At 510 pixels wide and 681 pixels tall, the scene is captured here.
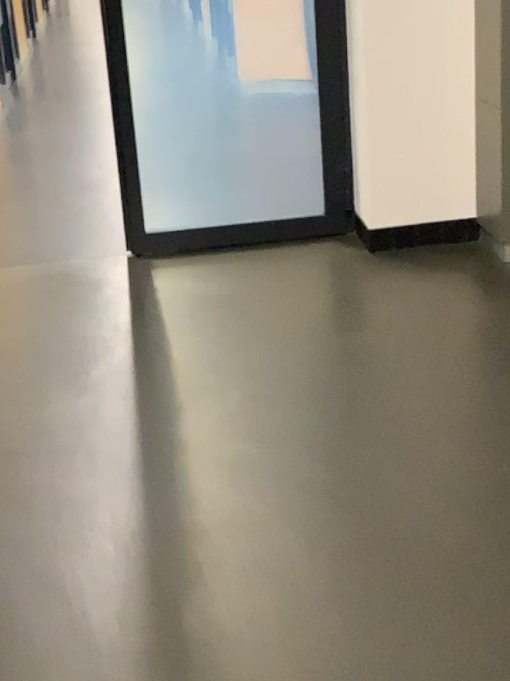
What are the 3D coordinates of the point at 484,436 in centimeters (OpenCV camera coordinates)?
(60, 25, 317)

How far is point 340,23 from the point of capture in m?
4.42

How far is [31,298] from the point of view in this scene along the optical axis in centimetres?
444

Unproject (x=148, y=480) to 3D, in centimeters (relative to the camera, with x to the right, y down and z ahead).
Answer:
(-28, 36, 305)

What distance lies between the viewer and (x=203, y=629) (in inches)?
96.4

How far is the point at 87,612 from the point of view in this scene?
8.27 ft

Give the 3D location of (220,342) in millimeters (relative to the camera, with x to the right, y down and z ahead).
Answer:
(-118, 6, 3914)

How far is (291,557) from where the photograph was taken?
8.78 feet

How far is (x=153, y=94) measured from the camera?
4816 millimetres

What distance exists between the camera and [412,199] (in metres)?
4.74

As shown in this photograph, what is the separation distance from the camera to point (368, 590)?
8.34 feet

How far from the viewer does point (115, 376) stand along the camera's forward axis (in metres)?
3.71
